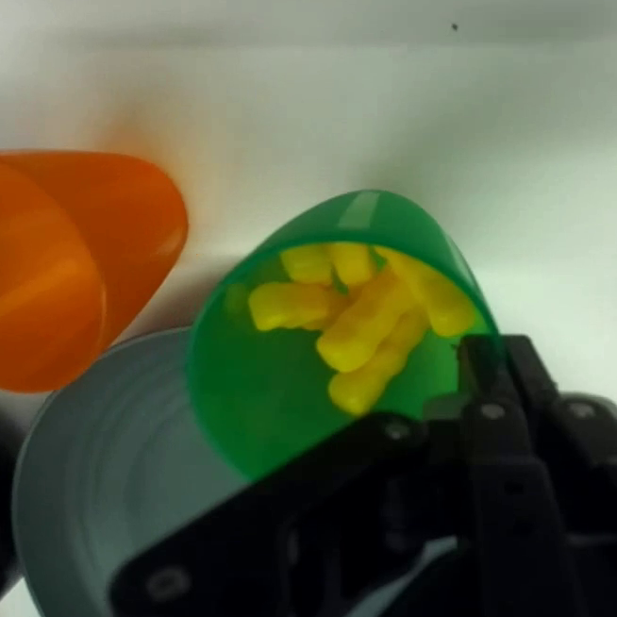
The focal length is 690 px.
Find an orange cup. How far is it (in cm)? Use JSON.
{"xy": [37, 236], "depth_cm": 27.2}
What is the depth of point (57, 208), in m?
0.204
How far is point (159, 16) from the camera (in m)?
0.256
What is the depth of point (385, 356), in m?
0.198
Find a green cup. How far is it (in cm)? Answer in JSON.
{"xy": [259, 373], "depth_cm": 19.6}
